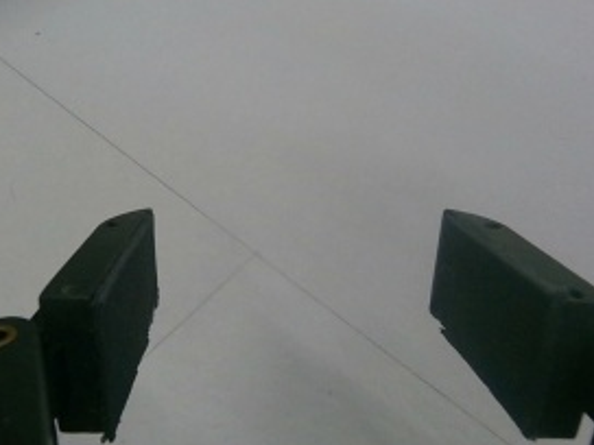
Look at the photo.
Q: So is the spot at pixel (363, 42) further from the camera than 20cm, would you say? Answer yes or no.
A: Yes
Q: So is the spot at pixel (5, 217) further from the camera than 10cm, would you say? Answer yes or no.
A: Yes
Q: So is the spot at pixel (300, 140) further from the camera than 50cm, would you say? Answer yes or no.
A: No
Q: So is the spot at pixel (66, 177) further from the camera than 15cm, would you say? Answer yes or no.
A: Yes
